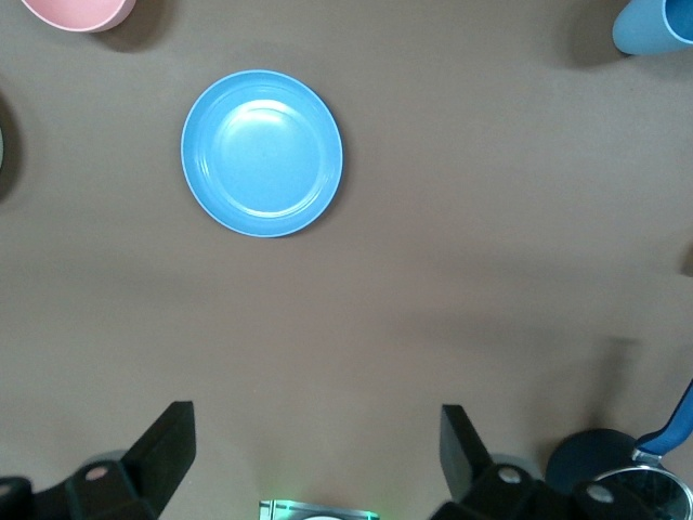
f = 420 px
In the eye-in-hand camera, the up/down gap between the gripper's aim and the sky-blue plate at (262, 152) is 15 centimetres up.
Along where the gripper points, the separation between its tips and the sky-blue plate is 38 centimetres.
For the fingers to line up with the sky-blue plate, the hand should shift 9 centimetres to the left.
